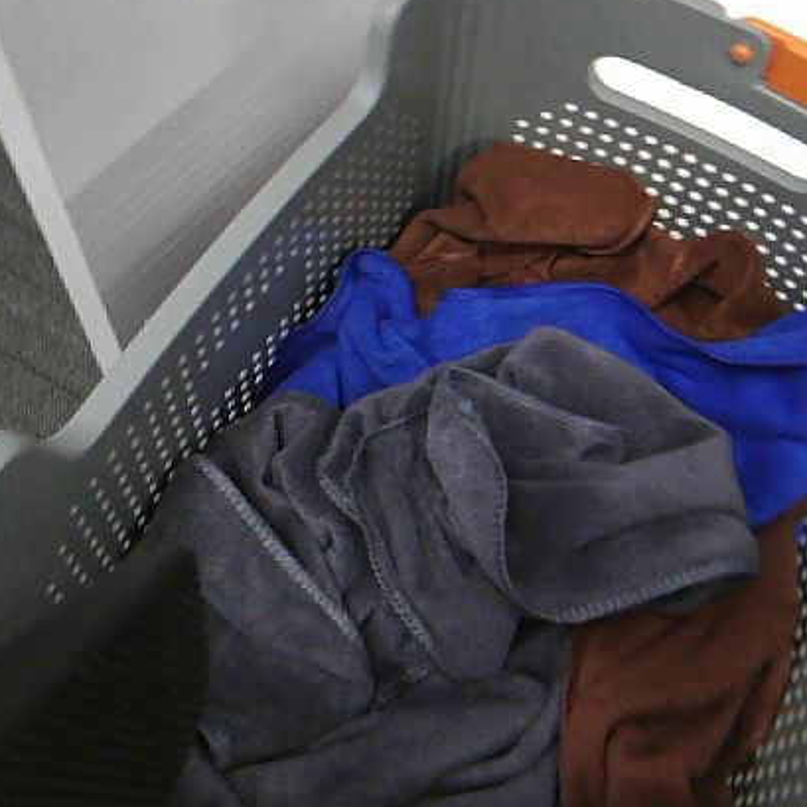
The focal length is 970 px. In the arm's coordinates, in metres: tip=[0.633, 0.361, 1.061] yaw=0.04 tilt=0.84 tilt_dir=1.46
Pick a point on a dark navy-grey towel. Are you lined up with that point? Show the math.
Dark navy-grey towel: pixel (468, 598)
Spot straight below the gripper: (380, 759)
Offset right in the image ≈ 0.029 m
Offset up in the image ≈ 0.058 m
Image right, in the arm's axes = (cos(yaw), sin(yaw)) = (cos(0.04), sin(0.04)) = (0.999, 0.040)
Image up, in the arm's axes = (-sin(yaw), cos(yaw)) = (-0.040, 0.999)
Move = offset right · image right + offset up · image up = 0.029 · (0.999, 0.040) + 0.058 · (-0.040, 0.999) = (0.027, 0.059) m
Goal = tip + move = (0.633, 0.361) + (0.027, 0.059) = (0.660, 0.420) m
Distance to move = √(0.027² + 0.059²) = 0.065 m
Lined up (within 0.02 m)? 0.065 ≥ 0.02, so no
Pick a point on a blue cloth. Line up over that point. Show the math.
Blue cloth: pixel (742, 369)
Spot straight below the gripper: (380, 759)
Offset right in the image ≈ 0.153 m
Offset up in the image ≈ 0.170 m
Image right, in the arm's axes = (cos(yaw), sin(yaw)) = (cos(0.04), sin(0.04)) = (0.999, 0.040)
Image up, in the arm's axes = (-sin(yaw), cos(yaw)) = (-0.040, 0.999)
Move = offset right · image right + offset up · image up = 0.153 · (0.999, 0.040) + 0.170 · (-0.040, 0.999) = (0.146, 0.176) m
Goal = tip + move = (0.633, 0.361) + (0.146, 0.176) = (0.779, 0.537) m
Distance to move = √(0.146² + 0.176²) = 0.229 m
Lined up before the move (within 0.02 m)? 0.229 ≥ 0.02, so no
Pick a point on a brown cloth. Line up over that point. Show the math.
Brown cloth: pixel (555, 212)
Spot straight below the gripper: (380, 759)
Offset right in the image ≈ 0.067 m
Offset up in the image ≈ 0.251 m
Image right, in the arm's axes = (cos(yaw), sin(yaw)) = (cos(0.04), sin(0.04)) = (0.999, 0.040)
Image up, in the arm's axes = (-sin(yaw), cos(yaw)) = (-0.040, 0.999)
Move = offset right · image right + offset up · image up = 0.067 · (0.999, 0.040) + 0.251 · (-0.040, 0.999) = (0.057, 0.253) m
Goal = tip + move = (0.633, 0.361) + (0.057, 0.253) = (0.690, 0.614) m
Distance to move = √(0.057² + 0.253²) = 0.259 m
Lined up before the move (within 0.02 m)? 0.259 ≥ 0.02, so no
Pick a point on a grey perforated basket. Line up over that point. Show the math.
Grey perforated basket: pixel (488, 44)
Spot straight below the gripper: (380, 759)
Offset right in the image ≈ 0.024 m
Offset up in the image ≈ 0.303 m
Image right, in the arm's axes = (cos(yaw), sin(yaw)) = (cos(0.04), sin(0.04)) = (0.999, 0.040)
Image up, in the arm's axes = (-sin(yaw), cos(yaw)) = (-0.040, 0.999)
Move = offset right · image right + offset up · image up = 0.024 · (0.999, 0.040) + 0.303 · (-0.040, 0.999) = (0.012, 0.304) m
Goal = tip + move = (0.633, 0.361) + (0.012, 0.304) = (0.645, 0.665) m
Distance to move = √(0.012² + 0.304²) = 0.304 m
Lined up before the move (within 0.02 m)? 0.304 ≥ 0.02, so no
